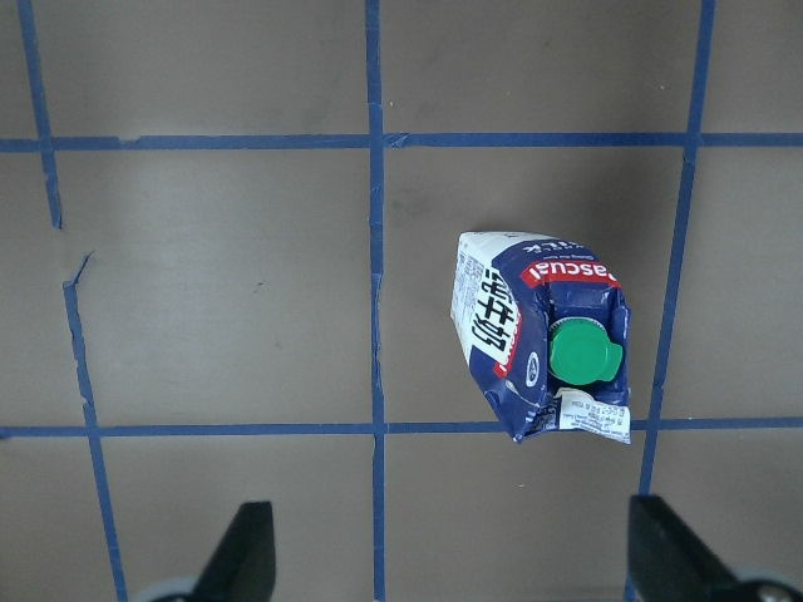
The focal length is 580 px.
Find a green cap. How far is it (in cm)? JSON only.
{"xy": [584, 358], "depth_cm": 28.1}
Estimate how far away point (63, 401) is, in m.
0.49
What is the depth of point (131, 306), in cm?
46.6
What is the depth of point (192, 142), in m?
0.43
